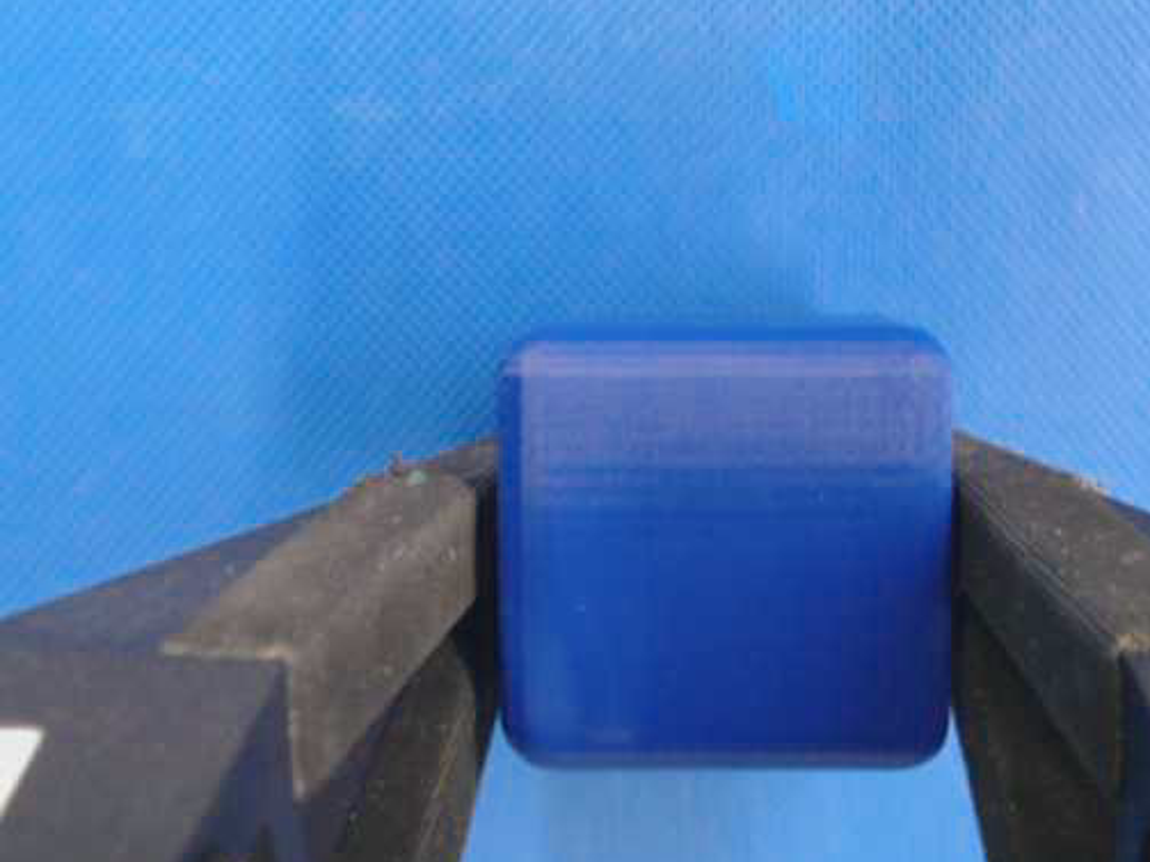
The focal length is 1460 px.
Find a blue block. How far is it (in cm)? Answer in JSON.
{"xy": [725, 543], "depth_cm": 13.2}
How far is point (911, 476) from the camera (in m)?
0.132
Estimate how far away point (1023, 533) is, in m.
0.121
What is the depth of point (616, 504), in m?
0.131
